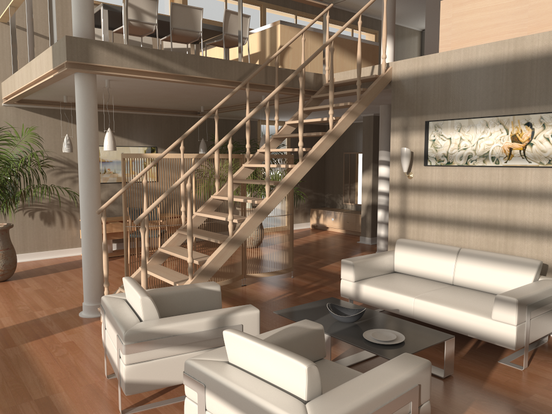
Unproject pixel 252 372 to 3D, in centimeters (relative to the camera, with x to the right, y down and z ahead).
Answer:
(-11, 79, 227)

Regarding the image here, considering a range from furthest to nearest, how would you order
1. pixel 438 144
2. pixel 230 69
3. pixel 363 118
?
pixel 363 118 > pixel 230 69 > pixel 438 144

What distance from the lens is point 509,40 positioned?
176 inches

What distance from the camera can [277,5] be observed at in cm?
1004

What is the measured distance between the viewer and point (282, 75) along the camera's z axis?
19.4 ft

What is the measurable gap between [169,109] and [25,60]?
93.4 inches

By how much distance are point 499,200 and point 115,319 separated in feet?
12.0

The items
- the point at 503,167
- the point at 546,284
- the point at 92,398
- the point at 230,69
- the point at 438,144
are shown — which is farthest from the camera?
the point at 230,69

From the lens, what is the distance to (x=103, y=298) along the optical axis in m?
3.49

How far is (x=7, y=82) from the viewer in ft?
21.9

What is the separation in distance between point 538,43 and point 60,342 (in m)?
4.98

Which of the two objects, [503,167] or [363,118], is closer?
[503,167]

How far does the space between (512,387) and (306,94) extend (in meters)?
4.18

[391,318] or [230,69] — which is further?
[230,69]

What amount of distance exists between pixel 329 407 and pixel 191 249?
7.92 feet

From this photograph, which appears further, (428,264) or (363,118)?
(363,118)

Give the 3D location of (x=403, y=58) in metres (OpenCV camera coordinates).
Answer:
(3.39, -3.95, 12.72)

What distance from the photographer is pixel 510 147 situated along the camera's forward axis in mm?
4512

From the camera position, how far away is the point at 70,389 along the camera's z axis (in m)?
3.30

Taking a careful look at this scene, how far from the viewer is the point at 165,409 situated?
303 centimetres

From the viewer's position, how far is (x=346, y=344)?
4.10 m

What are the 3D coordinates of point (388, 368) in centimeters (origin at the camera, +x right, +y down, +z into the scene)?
(54, 78, 230)

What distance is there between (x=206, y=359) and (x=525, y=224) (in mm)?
3422
